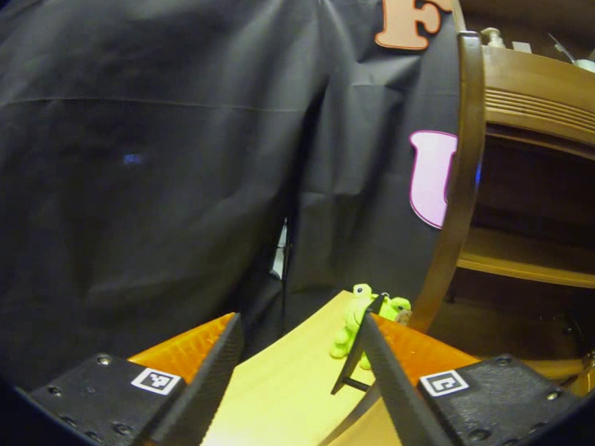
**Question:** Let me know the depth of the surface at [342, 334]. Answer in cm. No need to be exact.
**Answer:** Around 54 cm

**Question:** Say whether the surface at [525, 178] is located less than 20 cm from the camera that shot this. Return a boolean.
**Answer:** False

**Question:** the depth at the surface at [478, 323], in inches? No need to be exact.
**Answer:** Around 22 in

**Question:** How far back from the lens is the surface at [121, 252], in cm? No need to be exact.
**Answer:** Around 35 cm

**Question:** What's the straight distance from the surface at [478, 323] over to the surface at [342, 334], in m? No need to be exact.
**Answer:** Around 0.41 m

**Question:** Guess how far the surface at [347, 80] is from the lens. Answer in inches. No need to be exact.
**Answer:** Around 25 in

